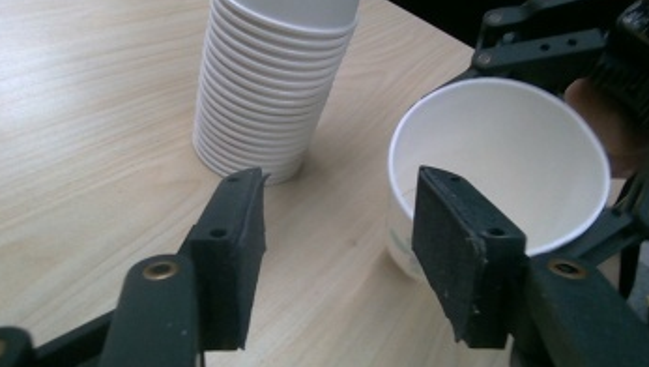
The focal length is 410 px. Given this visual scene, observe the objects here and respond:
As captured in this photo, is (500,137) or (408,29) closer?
(500,137)

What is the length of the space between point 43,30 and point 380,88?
0.275 metres

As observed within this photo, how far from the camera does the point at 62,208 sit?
19.1 centimetres

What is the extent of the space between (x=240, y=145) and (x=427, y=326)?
0.138 metres

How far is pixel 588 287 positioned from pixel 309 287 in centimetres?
15.5

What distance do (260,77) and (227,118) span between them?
3.4 cm

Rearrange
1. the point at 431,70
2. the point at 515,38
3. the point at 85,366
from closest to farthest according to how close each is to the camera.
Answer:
the point at 85,366
the point at 515,38
the point at 431,70

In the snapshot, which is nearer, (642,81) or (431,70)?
(642,81)

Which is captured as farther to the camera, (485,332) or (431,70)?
(431,70)

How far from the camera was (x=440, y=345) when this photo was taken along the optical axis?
0.209 m

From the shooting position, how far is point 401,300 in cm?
22.0

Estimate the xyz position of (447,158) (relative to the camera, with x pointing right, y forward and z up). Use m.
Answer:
(0.054, 0.180, 0.011)

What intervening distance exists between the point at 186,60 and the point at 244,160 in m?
0.131

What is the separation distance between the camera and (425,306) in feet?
0.731

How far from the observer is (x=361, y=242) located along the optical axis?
0.786 feet

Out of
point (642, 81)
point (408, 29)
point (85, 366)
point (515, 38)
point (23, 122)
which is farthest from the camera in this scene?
point (408, 29)

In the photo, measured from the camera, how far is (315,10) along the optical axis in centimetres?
17.3

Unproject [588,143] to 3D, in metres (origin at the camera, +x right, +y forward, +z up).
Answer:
(0.094, 0.149, 0.014)

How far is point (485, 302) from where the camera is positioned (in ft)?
0.245

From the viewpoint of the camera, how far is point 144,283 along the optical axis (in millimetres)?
66

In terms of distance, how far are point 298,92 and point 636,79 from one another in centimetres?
14.1

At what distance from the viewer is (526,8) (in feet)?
0.611

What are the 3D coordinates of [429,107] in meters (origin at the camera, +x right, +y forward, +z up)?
(0.041, 0.161, 0.030)
